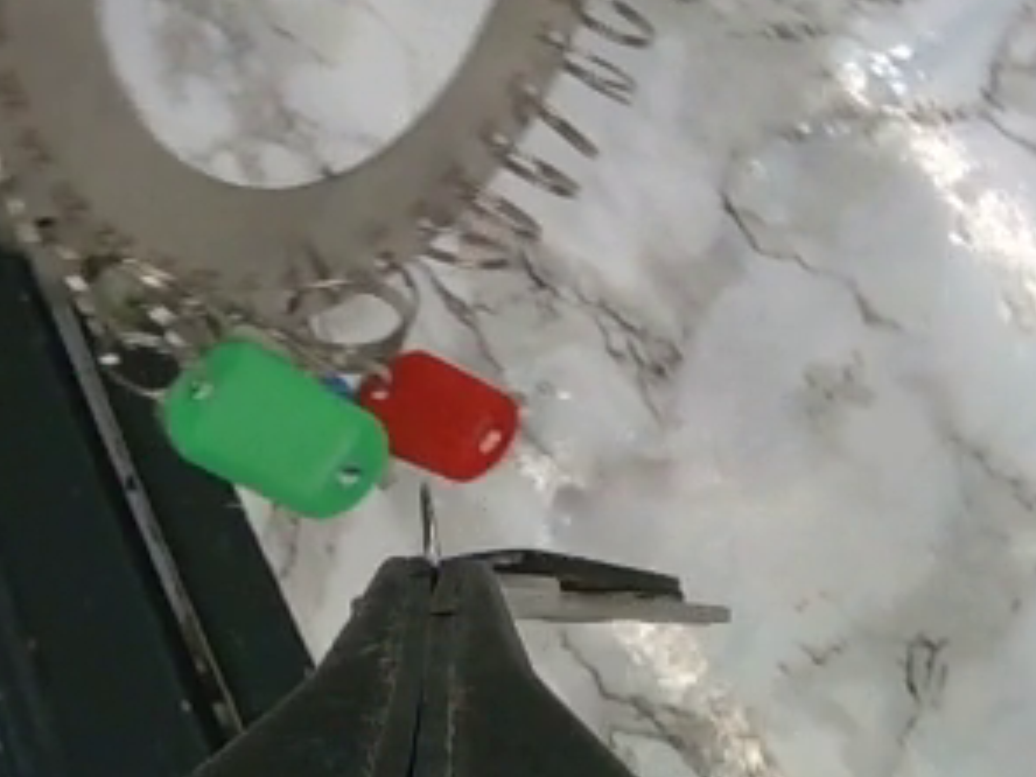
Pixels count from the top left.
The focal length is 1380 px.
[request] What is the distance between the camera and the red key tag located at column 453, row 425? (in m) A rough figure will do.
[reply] 0.30 meters
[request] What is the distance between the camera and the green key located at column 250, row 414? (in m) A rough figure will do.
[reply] 0.25 meters
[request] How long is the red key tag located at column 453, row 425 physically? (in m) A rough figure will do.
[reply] 0.04 meters
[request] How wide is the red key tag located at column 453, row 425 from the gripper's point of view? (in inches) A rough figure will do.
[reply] 1 inch
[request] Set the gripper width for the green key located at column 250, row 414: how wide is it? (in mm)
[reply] 25 millimeters
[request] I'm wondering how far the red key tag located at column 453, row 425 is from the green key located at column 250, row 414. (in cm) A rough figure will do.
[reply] 6 centimeters
